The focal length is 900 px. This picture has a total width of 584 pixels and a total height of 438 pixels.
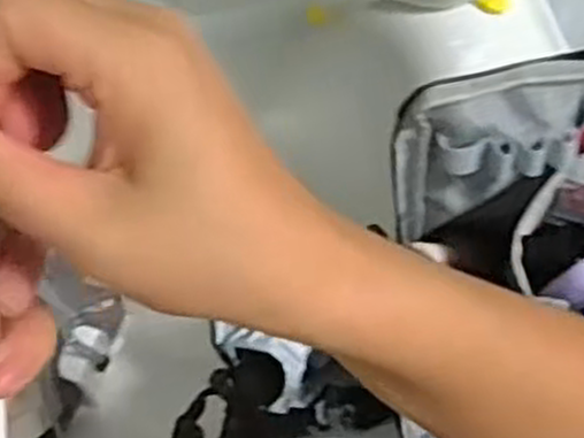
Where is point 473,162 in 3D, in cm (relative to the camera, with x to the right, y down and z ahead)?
(9.5, -3.0, 48.7)

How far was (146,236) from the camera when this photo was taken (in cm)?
21.9

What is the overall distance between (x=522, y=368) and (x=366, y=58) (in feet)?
1.487

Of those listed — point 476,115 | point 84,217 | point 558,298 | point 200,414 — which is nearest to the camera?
point 84,217

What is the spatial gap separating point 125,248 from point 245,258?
0.030 meters

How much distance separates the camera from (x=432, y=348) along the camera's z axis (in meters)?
0.260

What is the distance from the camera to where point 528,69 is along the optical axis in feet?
1.462

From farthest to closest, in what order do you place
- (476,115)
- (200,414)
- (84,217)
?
(200,414)
(476,115)
(84,217)

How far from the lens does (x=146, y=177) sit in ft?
0.704

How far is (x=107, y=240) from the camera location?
21.8 cm

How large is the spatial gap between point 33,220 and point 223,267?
4.8 centimetres

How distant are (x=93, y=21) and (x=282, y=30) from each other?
49.2cm

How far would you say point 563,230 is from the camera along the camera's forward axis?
571 mm

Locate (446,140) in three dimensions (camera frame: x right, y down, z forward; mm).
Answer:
(80, -42, 481)

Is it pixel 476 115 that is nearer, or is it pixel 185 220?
pixel 185 220

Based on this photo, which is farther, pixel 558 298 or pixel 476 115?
pixel 558 298

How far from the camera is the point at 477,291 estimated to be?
0.276 metres

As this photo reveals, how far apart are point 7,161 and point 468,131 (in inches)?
12.14

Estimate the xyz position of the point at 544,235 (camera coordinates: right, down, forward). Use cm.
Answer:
(15.4, 0.9, 57.6)

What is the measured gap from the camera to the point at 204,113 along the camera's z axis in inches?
8.46

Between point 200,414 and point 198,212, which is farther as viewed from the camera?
point 200,414

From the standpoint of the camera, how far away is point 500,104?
0.464 meters

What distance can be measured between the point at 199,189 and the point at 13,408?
45.1 cm
